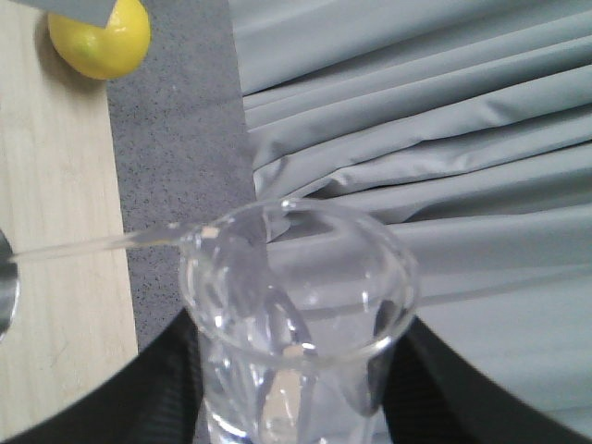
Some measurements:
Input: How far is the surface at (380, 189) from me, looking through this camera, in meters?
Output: Approximately 0.626 m.
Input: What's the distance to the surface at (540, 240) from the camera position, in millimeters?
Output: 580 mm, roughly.
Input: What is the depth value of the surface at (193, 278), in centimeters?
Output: The depth is 9.7 cm.
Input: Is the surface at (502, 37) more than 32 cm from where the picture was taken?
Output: Yes
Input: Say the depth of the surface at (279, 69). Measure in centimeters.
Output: The surface at (279, 69) sits about 69.1 cm away.
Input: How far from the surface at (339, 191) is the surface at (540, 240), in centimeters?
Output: Best guess: 26.4 cm.
